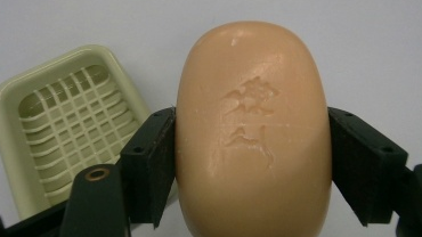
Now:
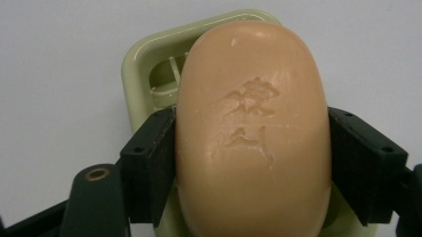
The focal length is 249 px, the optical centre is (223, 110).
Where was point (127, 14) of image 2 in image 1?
[4, 64]
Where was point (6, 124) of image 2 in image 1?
out of view
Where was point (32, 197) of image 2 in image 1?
out of view
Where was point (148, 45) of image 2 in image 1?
[7, 87]
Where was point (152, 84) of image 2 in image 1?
[22, 116]
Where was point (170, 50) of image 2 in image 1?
[29, 88]
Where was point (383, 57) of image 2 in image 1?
hidden
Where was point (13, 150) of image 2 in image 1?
out of view
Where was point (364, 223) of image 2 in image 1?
on the gripper
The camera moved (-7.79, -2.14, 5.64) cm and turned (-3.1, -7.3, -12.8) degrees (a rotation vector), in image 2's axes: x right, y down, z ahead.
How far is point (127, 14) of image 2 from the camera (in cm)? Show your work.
Same point in image 1: (4, 64)
Lens distortion: small
Corrected for the turn = (4, 64) rotated by (3.1, 7.3, 12.8) degrees = (67, 14)
Shift in x = 67 − 127 = -60 px
Pixels from centre = 67 − 223 = -156 px
Depth = (focal length × move right − pixels from centre × move ahead) ÷ shift = (249 × (-7.79) − (-156) × 5.64) ÷ (-60) = (-1939.71 − (-879.84)) ÷ (-60) = -1059.87 ÷ (-60) = 17.7 cm
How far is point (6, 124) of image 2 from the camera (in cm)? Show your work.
Same point in image 1: out of view, so can't triangulate
Estimated depth ≈ 14.4 cm
